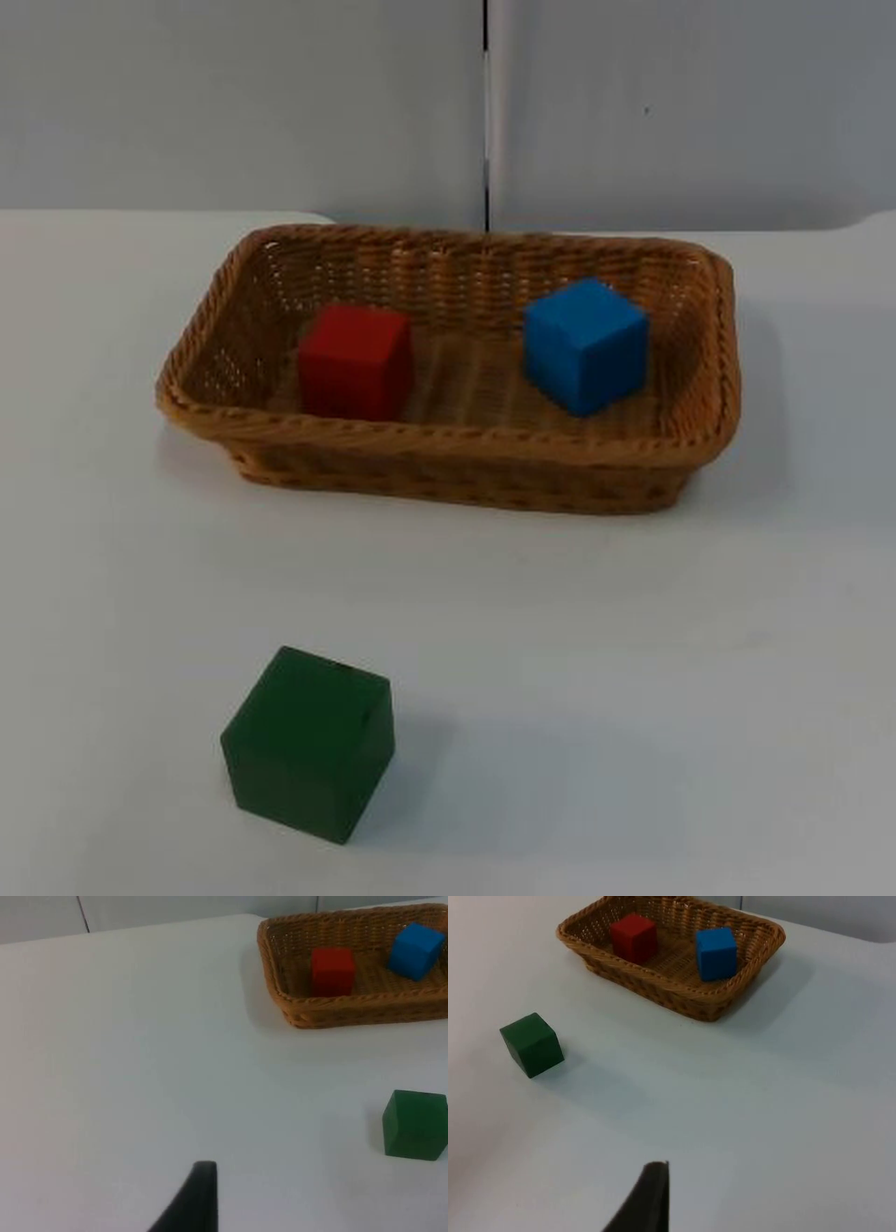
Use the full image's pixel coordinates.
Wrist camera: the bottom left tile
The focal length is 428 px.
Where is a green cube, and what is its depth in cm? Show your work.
Position in the image: (414, 1124)
Endpoints: (412, 1159), (419, 1092)
Size in the image = √((419 - 412)² + (1159 - 1092)²) = 67 px
True size ≈ 6.7 cm
Depth = focal length × true size / size in the image = 428 × 6.7 / 67 = 42.8 cm
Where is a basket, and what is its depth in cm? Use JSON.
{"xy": [349, 1007], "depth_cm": 49.5}
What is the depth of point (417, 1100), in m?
0.424
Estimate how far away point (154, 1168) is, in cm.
43.6
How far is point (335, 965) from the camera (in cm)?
54.3
